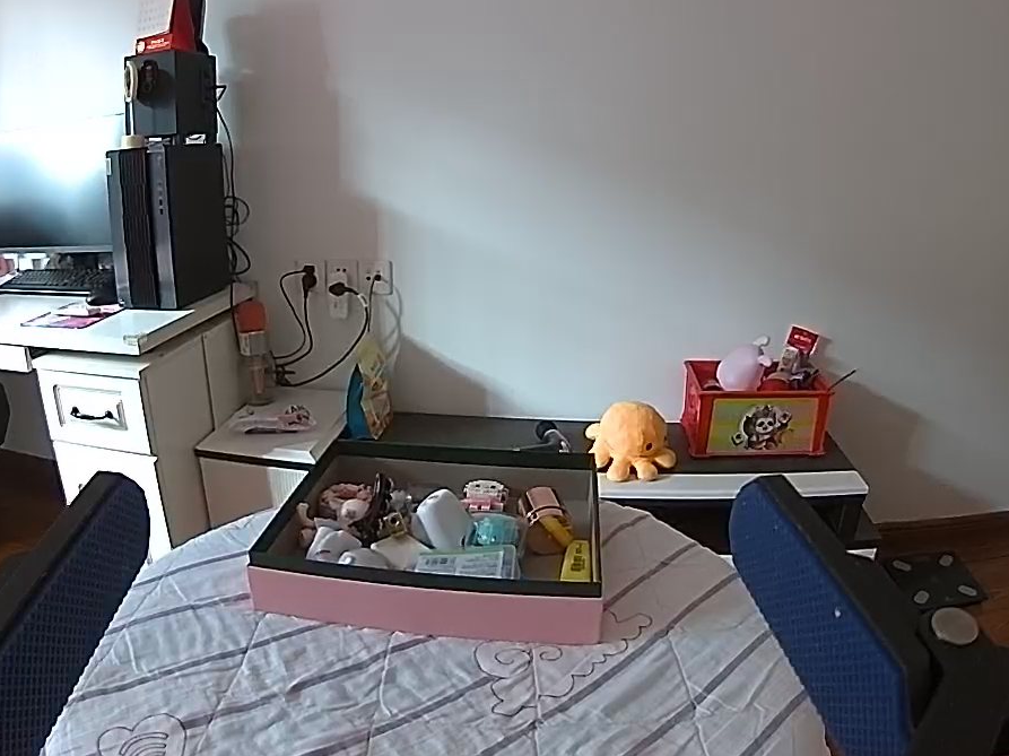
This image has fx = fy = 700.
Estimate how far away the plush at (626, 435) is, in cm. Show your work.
Real span ≈ 18.2 cm
Opposite edges: (614, 402), (645, 482)
Apparent span = √((645 − 614)² + (482 − 402)²) = 86 px
Depth = focal length × real span / apparent span = 700 × 18.2 / 86 = 148.1 cm
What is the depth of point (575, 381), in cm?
169.4
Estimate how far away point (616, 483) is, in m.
1.364
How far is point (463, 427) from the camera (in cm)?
167.8
